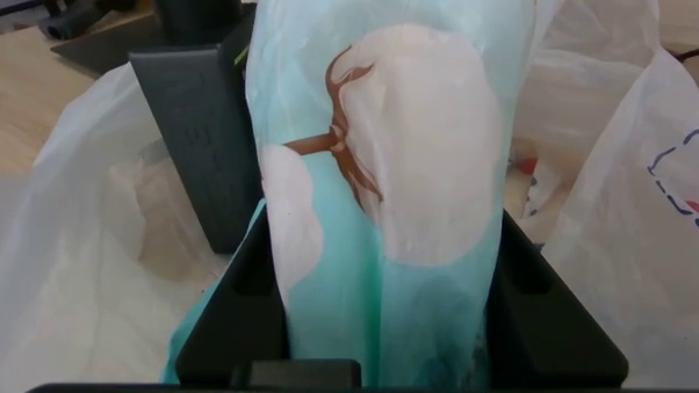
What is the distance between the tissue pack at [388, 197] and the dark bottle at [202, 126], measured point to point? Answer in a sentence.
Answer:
The real-world distance between the tissue pack at [388, 197] and the dark bottle at [202, 126] is approximately 8.9 centimeters.
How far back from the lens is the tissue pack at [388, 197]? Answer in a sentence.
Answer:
The tissue pack at [388, 197] is at a depth of 6.9 centimeters.
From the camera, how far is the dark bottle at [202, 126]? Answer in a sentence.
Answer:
The picture puts the dark bottle at [202, 126] at a depth of 13.1 centimeters.
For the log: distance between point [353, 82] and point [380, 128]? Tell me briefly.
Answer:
As the crow flies, point [353, 82] to point [380, 128] is 1.0 centimeters.
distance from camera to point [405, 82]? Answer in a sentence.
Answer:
Relative to the camera, point [405, 82] sits at a depth of 6.8 centimeters.
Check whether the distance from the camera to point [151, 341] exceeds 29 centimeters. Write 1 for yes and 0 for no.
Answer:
0
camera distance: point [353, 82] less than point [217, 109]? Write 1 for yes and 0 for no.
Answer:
1
